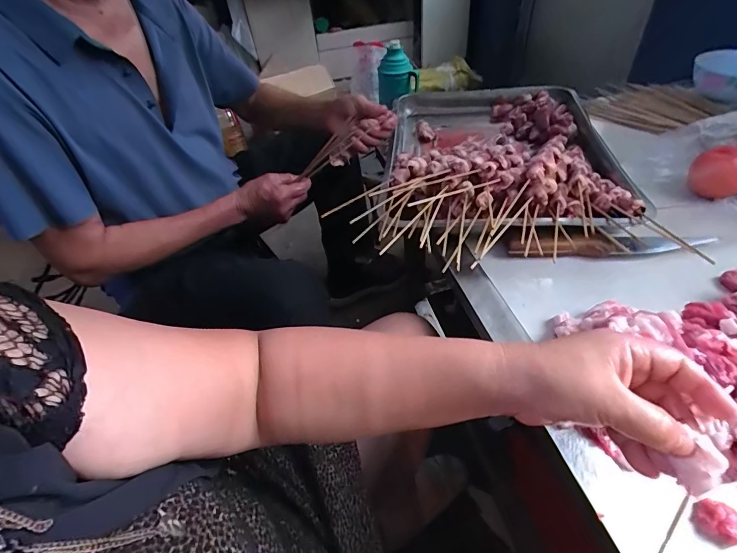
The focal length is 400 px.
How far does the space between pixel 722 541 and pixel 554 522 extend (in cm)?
51.8

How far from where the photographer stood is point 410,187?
505mm

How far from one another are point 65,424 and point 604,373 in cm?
29.9

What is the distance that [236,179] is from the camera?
2.408 feet

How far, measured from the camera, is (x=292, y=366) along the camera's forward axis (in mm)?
297

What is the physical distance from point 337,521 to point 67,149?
54.1 centimetres

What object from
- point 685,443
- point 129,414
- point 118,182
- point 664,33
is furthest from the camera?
point 664,33

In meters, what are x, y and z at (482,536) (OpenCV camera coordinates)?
(0.220, 0.499, 0.763)

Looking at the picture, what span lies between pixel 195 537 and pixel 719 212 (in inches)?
26.03

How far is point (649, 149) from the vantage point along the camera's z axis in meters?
0.568

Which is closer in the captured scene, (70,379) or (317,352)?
(70,379)

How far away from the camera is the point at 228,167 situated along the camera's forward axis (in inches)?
28.30

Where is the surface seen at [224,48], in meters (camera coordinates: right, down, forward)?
(-0.271, -0.428, 0.748)

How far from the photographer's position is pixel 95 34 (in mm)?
509

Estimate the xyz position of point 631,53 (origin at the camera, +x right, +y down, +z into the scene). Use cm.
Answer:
(75.6, -64.0, 114.3)

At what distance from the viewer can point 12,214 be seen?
493 millimetres

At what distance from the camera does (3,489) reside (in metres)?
0.152

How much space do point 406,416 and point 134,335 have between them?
19.0 cm

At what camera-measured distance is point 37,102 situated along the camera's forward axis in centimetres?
46.3

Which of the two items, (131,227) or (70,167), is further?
(131,227)

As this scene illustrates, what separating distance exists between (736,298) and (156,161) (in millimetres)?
723

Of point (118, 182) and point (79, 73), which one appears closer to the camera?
point (79, 73)

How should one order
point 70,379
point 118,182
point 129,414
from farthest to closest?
1. point 118,182
2. point 129,414
3. point 70,379
